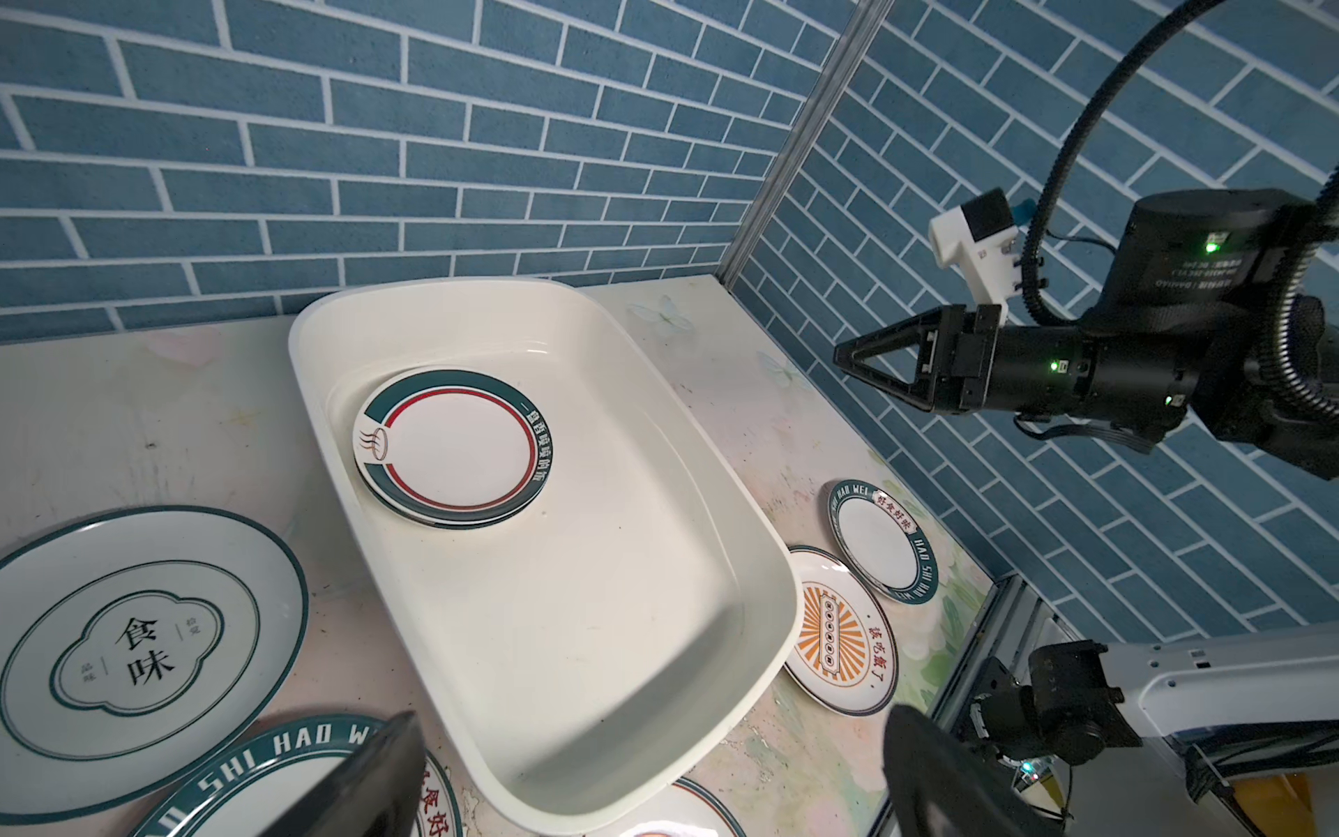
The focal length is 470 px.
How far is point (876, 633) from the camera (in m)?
0.56
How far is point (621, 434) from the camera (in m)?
0.56
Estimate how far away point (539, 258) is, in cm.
67.3
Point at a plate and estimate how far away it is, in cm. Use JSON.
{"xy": [155, 602], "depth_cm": 32.3}
